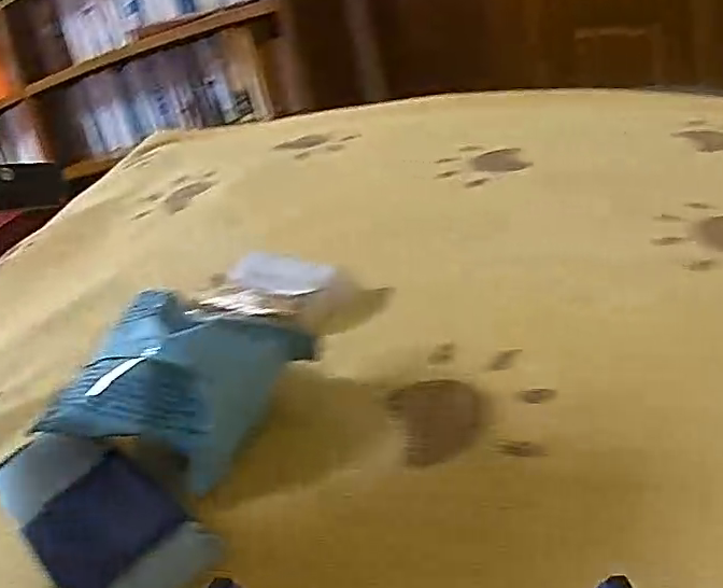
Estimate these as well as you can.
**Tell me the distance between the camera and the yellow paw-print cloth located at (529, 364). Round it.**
25 cm

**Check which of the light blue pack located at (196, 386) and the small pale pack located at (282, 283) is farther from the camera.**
the small pale pack

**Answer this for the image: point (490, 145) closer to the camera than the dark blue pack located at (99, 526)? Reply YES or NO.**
NO

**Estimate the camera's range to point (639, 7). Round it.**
118 cm

